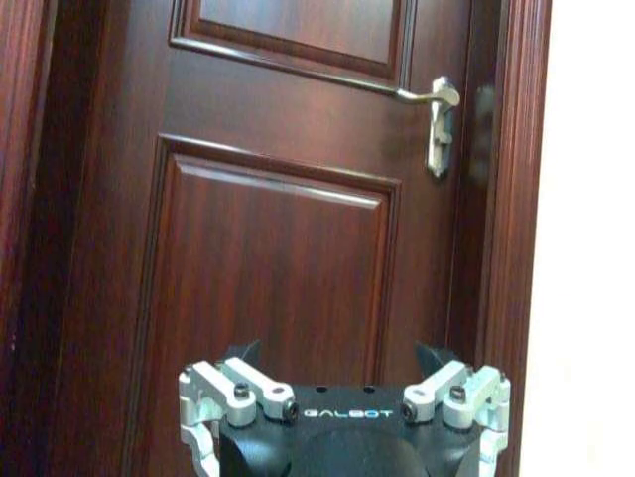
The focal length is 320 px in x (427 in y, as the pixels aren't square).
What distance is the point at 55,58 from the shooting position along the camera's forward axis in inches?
18.05

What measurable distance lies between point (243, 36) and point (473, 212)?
0.471 m

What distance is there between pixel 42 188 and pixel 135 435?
1.076ft

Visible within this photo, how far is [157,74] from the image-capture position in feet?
1.835

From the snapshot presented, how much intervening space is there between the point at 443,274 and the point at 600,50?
1.270 feet

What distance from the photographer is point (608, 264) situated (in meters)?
0.533

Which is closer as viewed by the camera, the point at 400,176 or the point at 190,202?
the point at 190,202

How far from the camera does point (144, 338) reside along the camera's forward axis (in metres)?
0.547

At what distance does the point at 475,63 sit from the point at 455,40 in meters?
0.061

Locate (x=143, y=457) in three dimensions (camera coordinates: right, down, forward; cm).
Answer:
(-30.7, 27.6, 54.4)

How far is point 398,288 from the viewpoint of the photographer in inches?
23.57

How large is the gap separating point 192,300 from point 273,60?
0.353 metres

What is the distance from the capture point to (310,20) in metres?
0.593

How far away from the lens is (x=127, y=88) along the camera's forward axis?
1.813 feet

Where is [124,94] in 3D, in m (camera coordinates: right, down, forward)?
(-0.343, -0.191, 0.552)

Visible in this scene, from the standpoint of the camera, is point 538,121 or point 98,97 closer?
point 538,121

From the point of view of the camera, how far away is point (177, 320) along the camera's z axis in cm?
55.5

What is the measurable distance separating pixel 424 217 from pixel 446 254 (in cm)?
6.9

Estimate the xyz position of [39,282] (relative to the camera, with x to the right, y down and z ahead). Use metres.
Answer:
(-0.420, 0.045, 0.471)

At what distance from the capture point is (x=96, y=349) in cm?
53.6

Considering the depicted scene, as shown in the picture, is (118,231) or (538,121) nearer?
(538,121)
